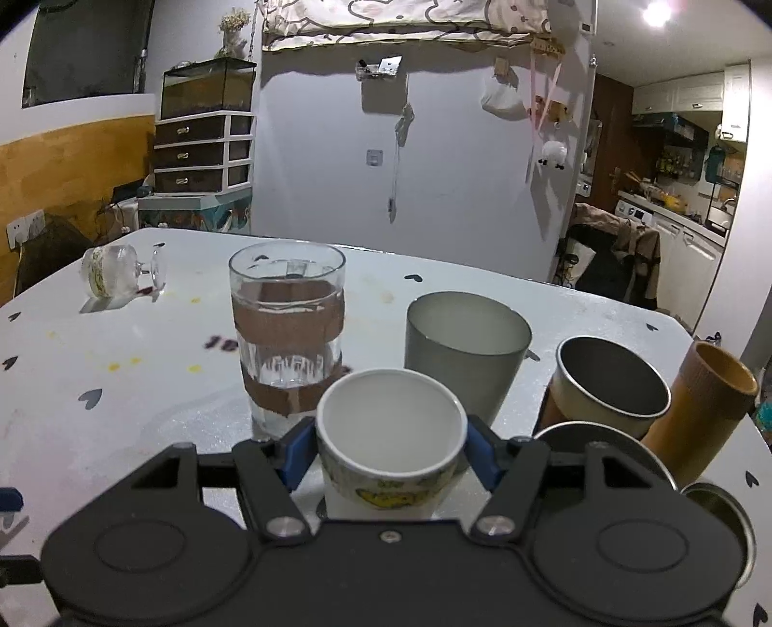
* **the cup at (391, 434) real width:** 5.0 cm
